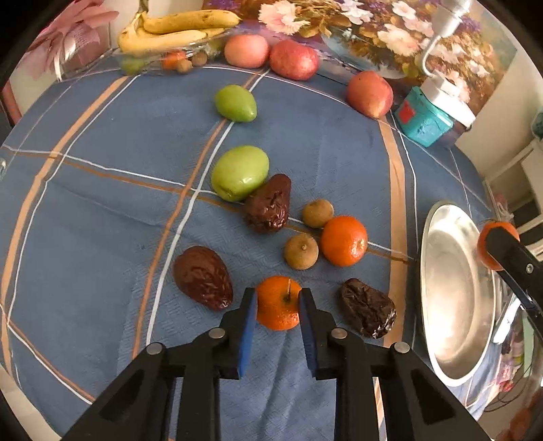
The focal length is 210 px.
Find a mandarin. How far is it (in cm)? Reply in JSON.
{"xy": [278, 302], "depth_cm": 12.0}
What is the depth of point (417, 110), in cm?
23.7
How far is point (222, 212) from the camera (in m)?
0.163
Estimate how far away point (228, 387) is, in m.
0.120
